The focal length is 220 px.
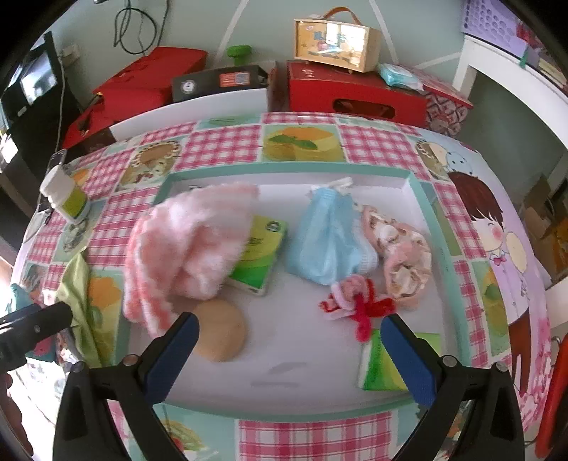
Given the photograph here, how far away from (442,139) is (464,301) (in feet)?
1.112

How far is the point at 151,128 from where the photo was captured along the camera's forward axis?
14.49 inches

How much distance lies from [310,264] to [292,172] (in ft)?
0.371

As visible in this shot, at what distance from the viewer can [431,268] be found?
0.186 meters

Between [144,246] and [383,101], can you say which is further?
[383,101]

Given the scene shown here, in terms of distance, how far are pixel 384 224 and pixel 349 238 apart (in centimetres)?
3.9

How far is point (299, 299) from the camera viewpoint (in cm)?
17.7

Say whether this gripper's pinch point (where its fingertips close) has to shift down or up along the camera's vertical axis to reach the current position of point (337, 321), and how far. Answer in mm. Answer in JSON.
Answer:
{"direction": "down", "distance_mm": 21}

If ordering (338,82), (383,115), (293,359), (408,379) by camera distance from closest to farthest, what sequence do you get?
(408,379) → (293,359) → (338,82) → (383,115)

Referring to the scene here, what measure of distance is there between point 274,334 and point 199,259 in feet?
0.269

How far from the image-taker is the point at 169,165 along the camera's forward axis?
27.7 cm

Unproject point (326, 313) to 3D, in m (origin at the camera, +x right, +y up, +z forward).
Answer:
(0.029, -0.048, 0.159)

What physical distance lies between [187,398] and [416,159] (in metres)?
0.411

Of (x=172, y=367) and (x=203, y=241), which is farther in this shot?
(x=203, y=241)

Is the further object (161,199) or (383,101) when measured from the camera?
(383,101)

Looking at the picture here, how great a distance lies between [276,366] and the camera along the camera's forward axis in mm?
152

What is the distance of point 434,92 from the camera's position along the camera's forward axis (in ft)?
1.158

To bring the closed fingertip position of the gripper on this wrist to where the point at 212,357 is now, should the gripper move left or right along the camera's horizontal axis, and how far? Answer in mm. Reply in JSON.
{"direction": "left", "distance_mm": 58}

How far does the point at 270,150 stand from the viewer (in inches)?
10.94

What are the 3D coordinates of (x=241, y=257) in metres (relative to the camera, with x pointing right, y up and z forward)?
(-0.036, -0.006, 0.169)

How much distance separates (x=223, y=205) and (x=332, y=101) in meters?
0.403

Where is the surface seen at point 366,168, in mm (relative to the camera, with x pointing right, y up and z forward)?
(88, 92, 223)

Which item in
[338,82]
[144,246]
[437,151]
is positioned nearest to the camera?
[144,246]

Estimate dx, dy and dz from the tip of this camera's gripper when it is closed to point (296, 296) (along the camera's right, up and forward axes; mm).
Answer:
(6, -2, 50)

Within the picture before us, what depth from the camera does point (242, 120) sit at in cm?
32.3

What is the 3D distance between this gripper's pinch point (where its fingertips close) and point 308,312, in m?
0.048

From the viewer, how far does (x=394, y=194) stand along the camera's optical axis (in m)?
0.235
